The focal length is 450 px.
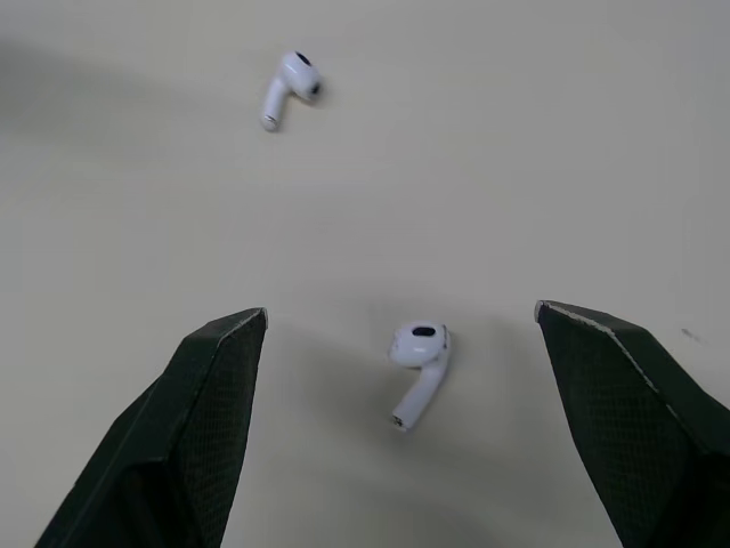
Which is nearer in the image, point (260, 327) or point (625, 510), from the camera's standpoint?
point (625, 510)

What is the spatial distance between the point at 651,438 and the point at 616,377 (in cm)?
1.1

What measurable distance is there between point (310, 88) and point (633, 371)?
0.474 feet

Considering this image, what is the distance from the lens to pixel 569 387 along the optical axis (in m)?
0.087

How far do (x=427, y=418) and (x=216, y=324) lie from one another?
2.63 inches

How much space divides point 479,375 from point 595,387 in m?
0.052

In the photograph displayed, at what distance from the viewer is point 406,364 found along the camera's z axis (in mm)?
129

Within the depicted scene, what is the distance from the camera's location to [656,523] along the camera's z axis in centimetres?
6.2

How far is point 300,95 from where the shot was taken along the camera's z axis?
168 millimetres

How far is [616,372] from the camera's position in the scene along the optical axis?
2.79 inches

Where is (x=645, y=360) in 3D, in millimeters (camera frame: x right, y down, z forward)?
(43, 13, 68)

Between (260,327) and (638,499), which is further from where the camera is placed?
(260,327)

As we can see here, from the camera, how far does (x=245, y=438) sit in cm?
8.5

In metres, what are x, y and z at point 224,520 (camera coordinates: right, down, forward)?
(-0.023, 0.040, 0.072)

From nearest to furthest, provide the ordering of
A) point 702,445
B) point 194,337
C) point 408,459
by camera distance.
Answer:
point 702,445 < point 194,337 < point 408,459

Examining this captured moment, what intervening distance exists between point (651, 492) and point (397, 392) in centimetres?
7.2

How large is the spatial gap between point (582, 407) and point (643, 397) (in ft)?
0.059

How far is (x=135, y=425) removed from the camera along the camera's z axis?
2.42 inches

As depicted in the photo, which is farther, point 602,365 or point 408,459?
point 408,459

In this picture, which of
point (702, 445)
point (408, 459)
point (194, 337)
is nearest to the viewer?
point (702, 445)

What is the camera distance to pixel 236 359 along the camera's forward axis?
81 mm

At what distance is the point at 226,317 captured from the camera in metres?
0.092

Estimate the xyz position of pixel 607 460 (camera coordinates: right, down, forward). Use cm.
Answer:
(4.0, 3.1, 7.3)
